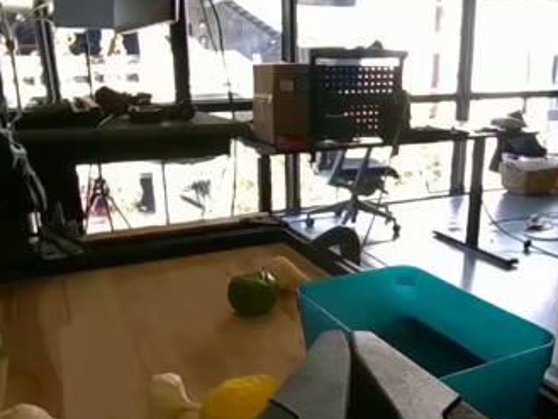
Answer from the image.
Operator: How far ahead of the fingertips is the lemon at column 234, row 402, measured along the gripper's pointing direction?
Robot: 8.1 in
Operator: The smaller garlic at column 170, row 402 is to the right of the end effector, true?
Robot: no
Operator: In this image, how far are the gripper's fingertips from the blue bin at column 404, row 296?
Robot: 16.6 in
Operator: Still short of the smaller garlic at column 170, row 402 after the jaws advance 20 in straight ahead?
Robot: no
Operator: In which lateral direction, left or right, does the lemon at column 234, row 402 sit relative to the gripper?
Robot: left
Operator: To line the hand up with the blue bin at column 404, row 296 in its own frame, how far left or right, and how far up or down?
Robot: 3.3 in right and 6.3 in down
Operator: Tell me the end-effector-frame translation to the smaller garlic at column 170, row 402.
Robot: 4.2 in left, 7.0 in down and 9.4 in forward
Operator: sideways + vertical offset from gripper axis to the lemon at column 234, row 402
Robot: 2.2 in left and 6.1 in down
